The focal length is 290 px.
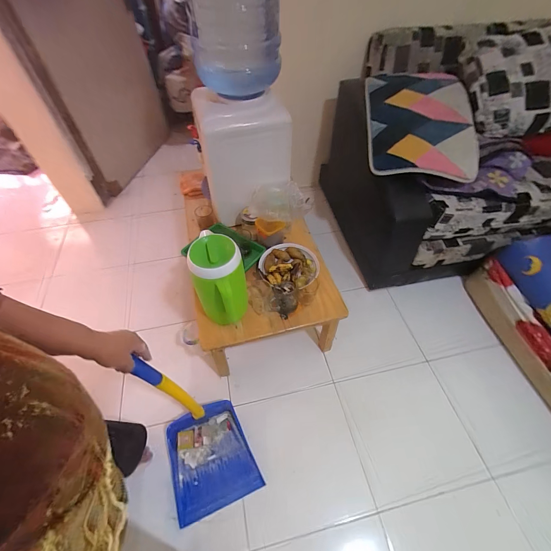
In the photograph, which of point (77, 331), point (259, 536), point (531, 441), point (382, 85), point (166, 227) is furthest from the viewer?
point (166, 227)

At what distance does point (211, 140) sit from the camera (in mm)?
928

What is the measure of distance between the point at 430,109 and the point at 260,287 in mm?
906

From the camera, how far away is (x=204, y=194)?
4.124 ft

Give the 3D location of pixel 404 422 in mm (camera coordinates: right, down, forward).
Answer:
(473, 542, 1057)

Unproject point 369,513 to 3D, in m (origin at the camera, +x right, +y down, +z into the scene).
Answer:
(0.281, 0.712, 0.859)

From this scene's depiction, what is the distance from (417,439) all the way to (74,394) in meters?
1.141

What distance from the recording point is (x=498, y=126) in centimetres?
103.1

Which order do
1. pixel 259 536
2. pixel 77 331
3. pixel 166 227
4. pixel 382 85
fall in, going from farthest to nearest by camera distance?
pixel 166 227, pixel 382 85, pixel 259 536, pixel 77 331

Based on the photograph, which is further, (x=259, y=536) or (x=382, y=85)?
(x=382, y=85)

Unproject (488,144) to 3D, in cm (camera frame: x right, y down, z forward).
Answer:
(77.1, -47.5, 104.1)

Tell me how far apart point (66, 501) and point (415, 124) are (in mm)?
1236

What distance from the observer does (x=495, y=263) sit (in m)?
1.144

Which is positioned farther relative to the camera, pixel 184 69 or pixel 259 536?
pixel 184 69

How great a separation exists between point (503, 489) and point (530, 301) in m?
0.616

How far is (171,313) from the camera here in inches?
54.86

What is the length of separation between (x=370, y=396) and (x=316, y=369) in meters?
0.229

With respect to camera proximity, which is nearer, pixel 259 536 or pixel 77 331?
pixel 77 331

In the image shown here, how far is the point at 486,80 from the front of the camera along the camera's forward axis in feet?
3.361

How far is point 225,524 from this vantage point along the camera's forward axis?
86.1 cm

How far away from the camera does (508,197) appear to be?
3.393 ft

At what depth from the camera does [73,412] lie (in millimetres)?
241

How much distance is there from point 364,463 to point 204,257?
2.847 ft
